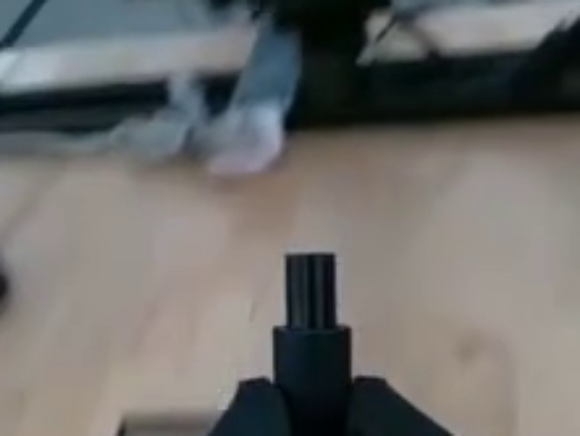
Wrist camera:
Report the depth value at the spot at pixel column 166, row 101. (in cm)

Approximately 71.2 centimetres.

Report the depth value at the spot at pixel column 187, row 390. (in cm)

Approximately 48.8 centimetres.

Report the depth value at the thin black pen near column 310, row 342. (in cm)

Approximately 10.3 centimetres.

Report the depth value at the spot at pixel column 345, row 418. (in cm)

Approximately 9.7 centimetres.

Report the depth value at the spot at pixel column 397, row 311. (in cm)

Approximately 51.0 centimetres.

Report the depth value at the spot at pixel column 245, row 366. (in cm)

Approximately 49.6 centimetres.

